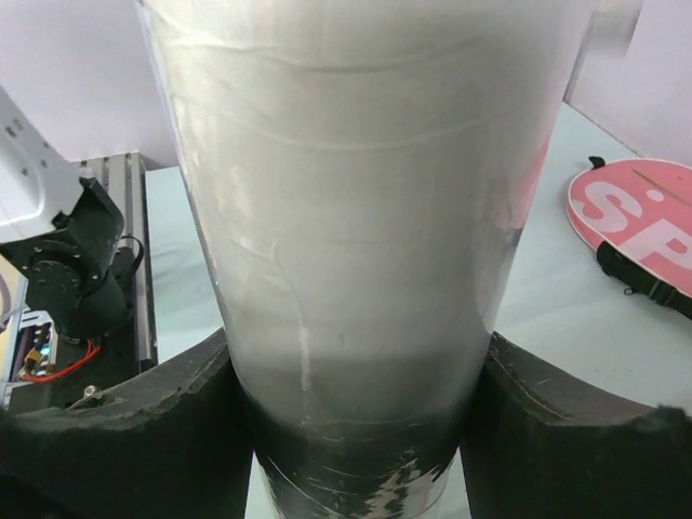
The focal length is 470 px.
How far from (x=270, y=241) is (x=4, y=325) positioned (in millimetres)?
527

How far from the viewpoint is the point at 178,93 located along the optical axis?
0.193ft

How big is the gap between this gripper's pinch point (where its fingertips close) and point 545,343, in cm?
36.5

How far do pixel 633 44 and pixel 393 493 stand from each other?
0.815 meters

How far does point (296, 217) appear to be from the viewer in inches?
2.39

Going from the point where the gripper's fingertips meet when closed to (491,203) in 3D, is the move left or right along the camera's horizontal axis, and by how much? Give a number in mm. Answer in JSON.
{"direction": "right", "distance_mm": 17}

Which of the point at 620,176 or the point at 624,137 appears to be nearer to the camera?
the point at 620,176

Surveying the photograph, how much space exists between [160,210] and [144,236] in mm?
49

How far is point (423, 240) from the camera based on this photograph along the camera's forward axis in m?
0.063

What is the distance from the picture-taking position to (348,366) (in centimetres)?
7.6

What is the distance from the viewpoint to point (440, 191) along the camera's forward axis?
5.9 centimetres

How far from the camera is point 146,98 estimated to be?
63.9 centimetres

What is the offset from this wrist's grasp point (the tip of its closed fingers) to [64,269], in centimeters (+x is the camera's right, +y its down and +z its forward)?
(-22.1, -1.0, 21.4)

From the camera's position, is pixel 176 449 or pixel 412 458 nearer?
pixel 176 449

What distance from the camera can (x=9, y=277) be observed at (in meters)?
0.518

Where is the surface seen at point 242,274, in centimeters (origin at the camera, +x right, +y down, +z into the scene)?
(-1.5, 0.2, 7.0)

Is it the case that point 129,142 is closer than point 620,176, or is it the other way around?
point 620,176

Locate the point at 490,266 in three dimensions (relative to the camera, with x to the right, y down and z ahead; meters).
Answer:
(0.023, 0.001, 0.072)

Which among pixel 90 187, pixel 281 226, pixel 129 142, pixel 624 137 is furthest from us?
pixel 624 137

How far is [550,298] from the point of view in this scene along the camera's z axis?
49.2 centimetres

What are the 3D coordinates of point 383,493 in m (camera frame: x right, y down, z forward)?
(0.008, 0.051, 0.102)

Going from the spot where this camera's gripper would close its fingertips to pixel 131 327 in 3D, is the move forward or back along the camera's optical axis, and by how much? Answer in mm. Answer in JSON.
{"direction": "forward", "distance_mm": 310}

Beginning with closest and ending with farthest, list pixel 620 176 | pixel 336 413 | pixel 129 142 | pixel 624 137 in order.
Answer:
pixel 336 413, pixel 620 176, pixel 129 142, pixel 624 137

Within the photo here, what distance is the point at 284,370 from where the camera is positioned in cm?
8.0

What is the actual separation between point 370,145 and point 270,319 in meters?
0.033
